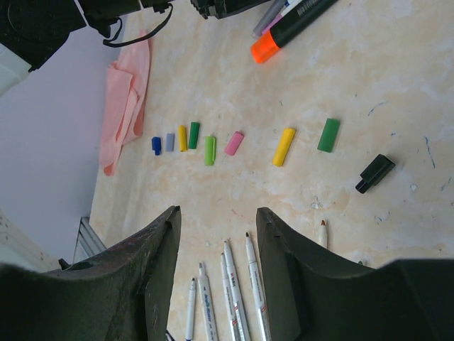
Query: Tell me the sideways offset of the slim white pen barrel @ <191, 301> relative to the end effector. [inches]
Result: From here, 1.8 in left.
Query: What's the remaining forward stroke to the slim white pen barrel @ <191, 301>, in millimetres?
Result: Something like 30 mm.
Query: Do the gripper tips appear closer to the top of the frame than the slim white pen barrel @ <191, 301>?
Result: Yes.
